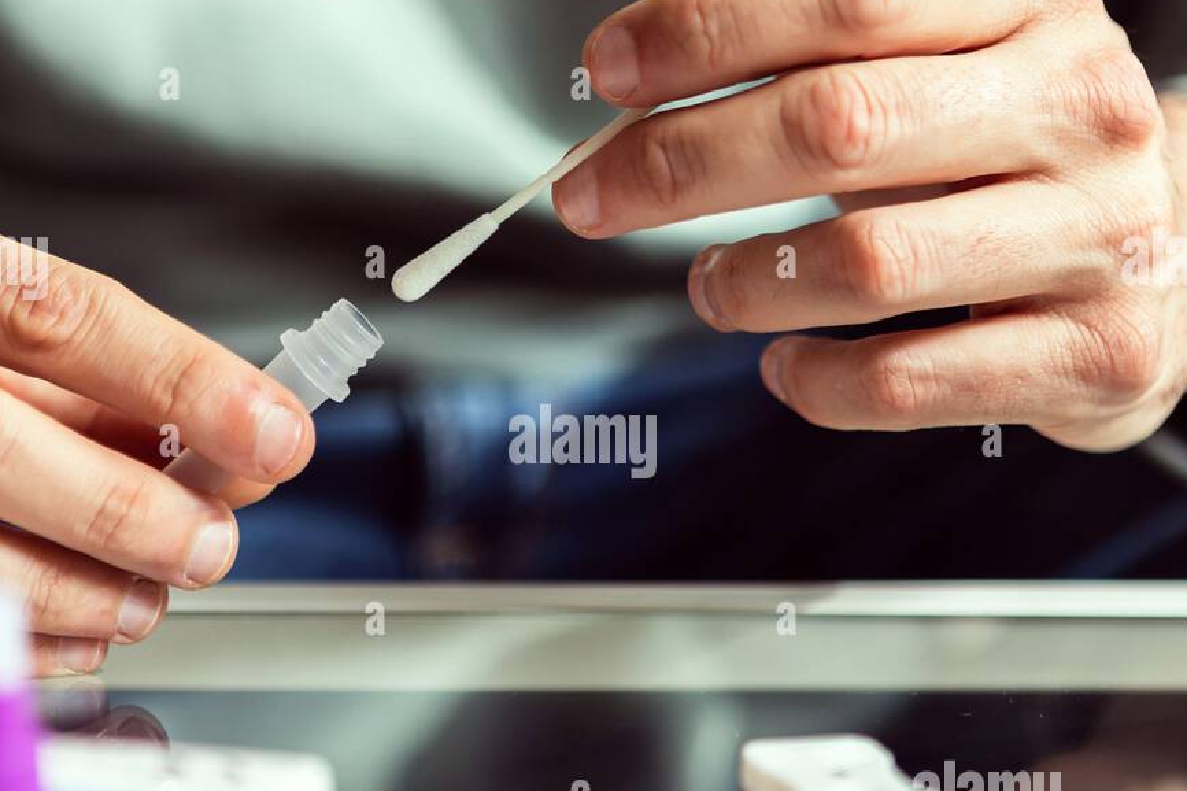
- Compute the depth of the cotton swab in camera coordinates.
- approx. 0.406m
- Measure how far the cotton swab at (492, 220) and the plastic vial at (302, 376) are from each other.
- approx. 0.048m
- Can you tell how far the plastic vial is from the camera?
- approx. 0.423m
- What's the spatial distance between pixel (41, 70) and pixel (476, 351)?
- approx. 0.133m
